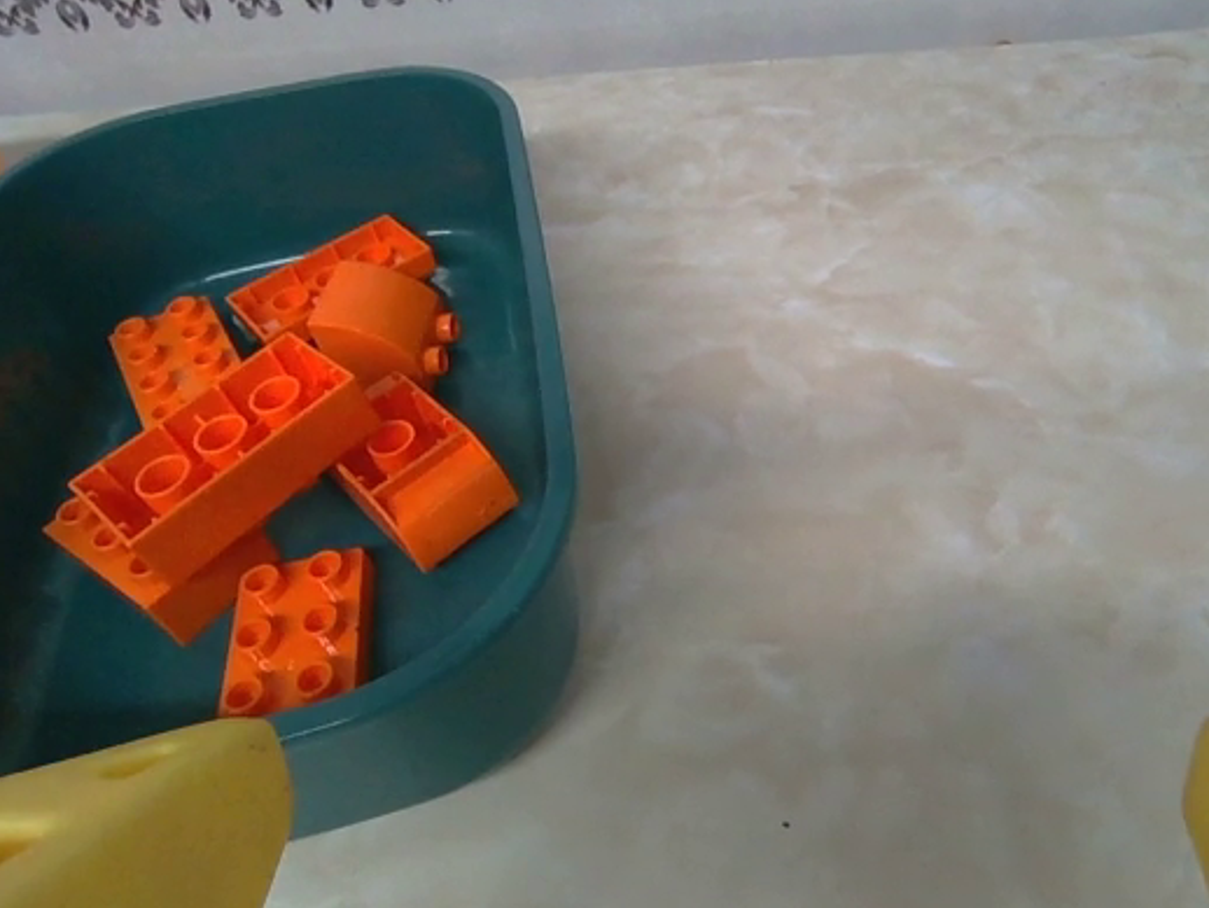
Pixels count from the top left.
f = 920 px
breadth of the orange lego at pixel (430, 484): 4 cm
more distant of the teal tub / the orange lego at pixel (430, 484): The teal tub
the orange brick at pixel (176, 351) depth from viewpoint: 29 cm
